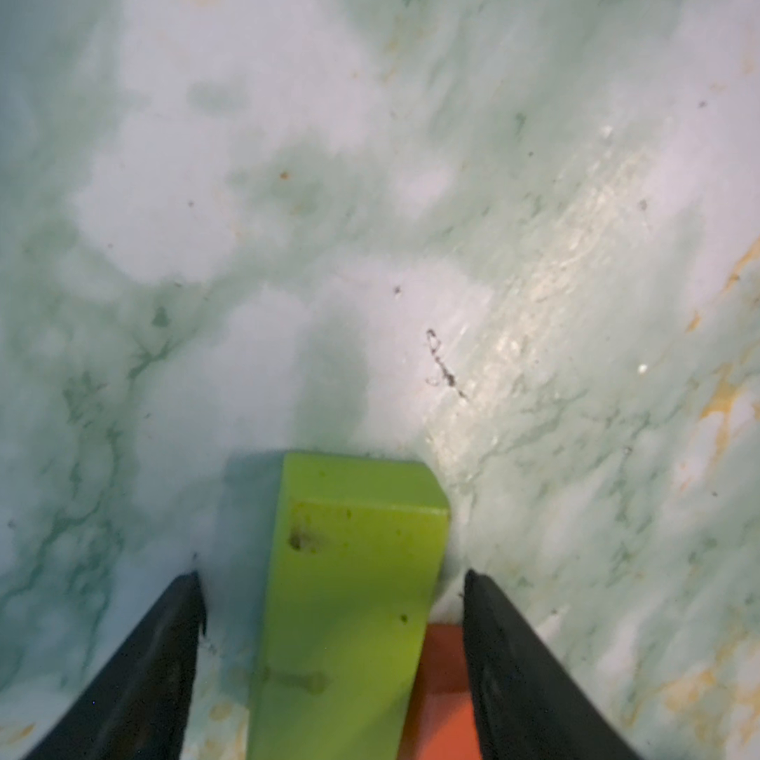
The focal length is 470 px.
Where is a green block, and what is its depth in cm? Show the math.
Pixel: (360, 522)
Endpoints: (264, 612), (423, 634)
Apparent span = sqrt((423 - 264)^2 + (634 - 612)^2) = 161 px
Physical span ≈ 2.9 cm
Distance from the camera = focal length * physical span / apparent span = 470 * 2.9 / 161 = 8.5 cm
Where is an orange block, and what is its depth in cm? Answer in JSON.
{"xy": [439, 744], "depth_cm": 9.2}
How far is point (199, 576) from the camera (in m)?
0.094
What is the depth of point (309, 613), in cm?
8.1
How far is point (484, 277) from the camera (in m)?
0.087
